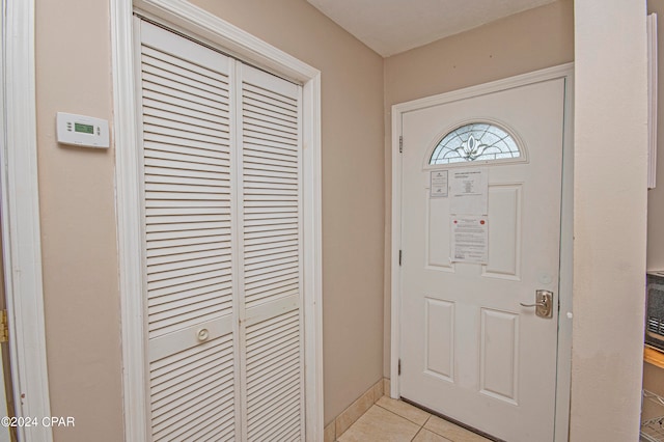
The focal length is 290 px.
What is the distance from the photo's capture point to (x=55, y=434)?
83cm

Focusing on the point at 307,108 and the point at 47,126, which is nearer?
the point at 47,126

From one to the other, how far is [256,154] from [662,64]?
5.31ft

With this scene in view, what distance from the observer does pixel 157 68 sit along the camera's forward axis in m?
1.09

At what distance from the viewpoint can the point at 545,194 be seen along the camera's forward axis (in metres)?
1.64

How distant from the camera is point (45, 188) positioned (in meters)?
0.81

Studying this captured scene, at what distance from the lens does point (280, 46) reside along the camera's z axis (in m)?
1.46

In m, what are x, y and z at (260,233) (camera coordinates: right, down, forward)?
(-0.35, 0.06, 1.46)

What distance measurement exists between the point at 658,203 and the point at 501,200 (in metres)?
0.72

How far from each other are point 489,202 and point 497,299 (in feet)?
1.94

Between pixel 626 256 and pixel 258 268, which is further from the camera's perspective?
pixel 258 268

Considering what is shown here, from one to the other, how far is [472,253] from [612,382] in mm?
1060

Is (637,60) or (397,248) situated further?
(397,248)

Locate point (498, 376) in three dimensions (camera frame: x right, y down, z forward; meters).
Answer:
(1.02, 0.95, 1.80)

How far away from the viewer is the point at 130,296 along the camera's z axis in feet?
3.17

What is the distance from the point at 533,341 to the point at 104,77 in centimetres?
232

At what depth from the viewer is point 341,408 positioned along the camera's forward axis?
1.90 meters

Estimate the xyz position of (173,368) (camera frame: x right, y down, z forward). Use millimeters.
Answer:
(-614, 573, 1143)

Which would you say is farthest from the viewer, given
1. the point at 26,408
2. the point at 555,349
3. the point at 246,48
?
the point at 555,349

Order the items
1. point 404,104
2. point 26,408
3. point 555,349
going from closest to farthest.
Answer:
point 26,408, point 555,349, point 404,104

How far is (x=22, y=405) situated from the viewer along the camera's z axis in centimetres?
78

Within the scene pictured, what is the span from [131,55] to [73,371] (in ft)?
3.25

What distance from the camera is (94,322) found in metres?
0.91
